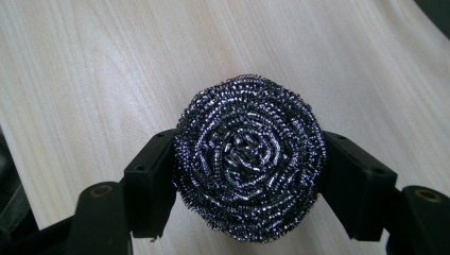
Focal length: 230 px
The breadth of the round steel-wool scourer at x=248, y=141 is about 5.5 cm.
The round steel-wool scourer at x=248, y=141 sits 7.8 cm from the camera.
